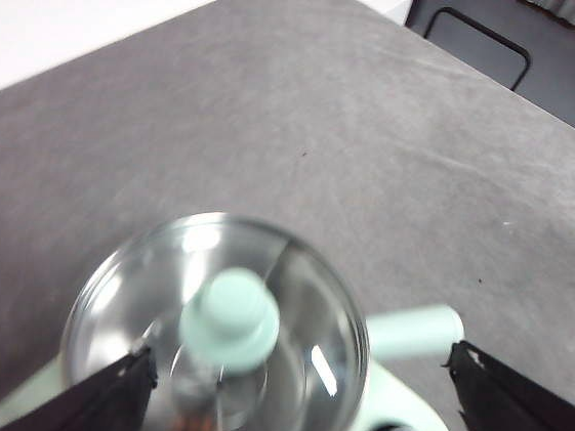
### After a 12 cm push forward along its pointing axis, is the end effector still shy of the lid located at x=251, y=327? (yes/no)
No.

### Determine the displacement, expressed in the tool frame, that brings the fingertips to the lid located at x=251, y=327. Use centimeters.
Left 2.6 cm, then down 4.3 cm, then forward 8.9 cm.

